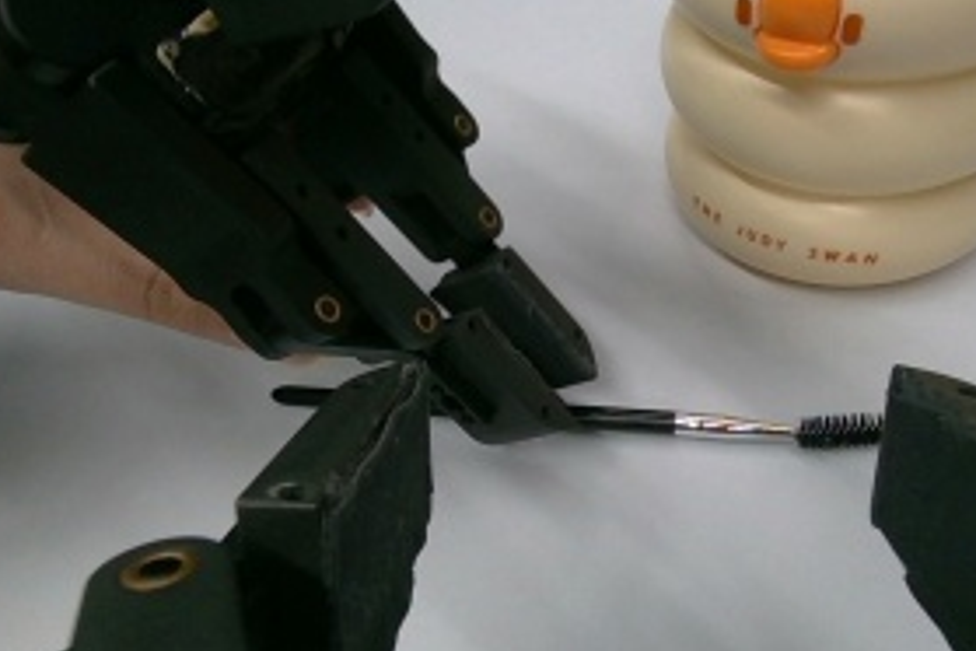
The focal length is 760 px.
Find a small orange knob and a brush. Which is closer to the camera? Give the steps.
Small orange knob: pixel (795, 33), depth ≈ 15.1 cm
Brush: pixel (823, 432), depth ≈ 18.4 cm
Compare the depths: 15.1 < 18.4
Closer to the camera: small orange knob
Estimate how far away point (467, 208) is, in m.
0.176
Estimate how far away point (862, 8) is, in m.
0.146
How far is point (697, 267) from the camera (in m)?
0.227
